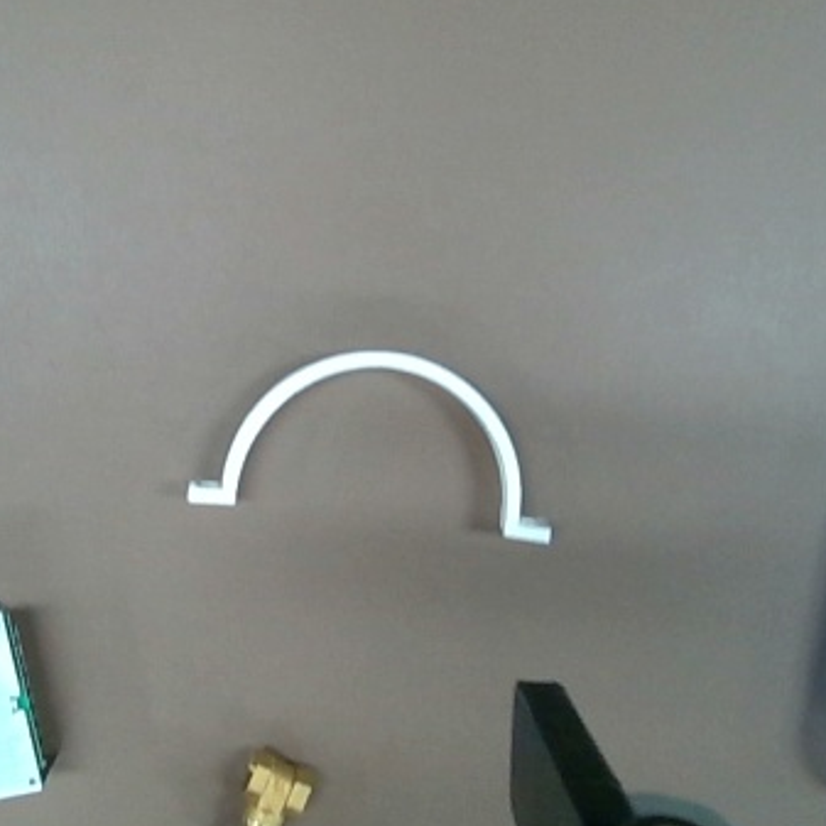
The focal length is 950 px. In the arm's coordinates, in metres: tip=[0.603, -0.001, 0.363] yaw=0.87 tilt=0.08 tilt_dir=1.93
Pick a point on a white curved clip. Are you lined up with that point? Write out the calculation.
White curved clip: at (221, 491)
Where the gripper would land: (251, 470)
Offset right in the image ≈ -0.016 m
Offset up in the image ≈ -0.008 m
Image right, in the arm's axes = (cos(yaw), sin(yaw)) = (cos(0.87), sin(0.87)) = (0.645, 0.764)
Image up, in the arm's axes = (-sin(yaw), cos(yaw)) = (-0.764, 0.645)
Move = offset right × image right + offset up × image up = -0.016 × (0.645, 0.764) + (-0.008) × (-0.764, 0.645) = (-0.004, -0.017) m
New position = tip + move = (0.603, -0.001) + (-0.004, -0.017) = (0.599, -0.018) m
Distance to move = √((-0.004)² + (-0.017)²) = 0.017 m
Lined up (within 0.02 m)? 0.017 < 0.02, so yes
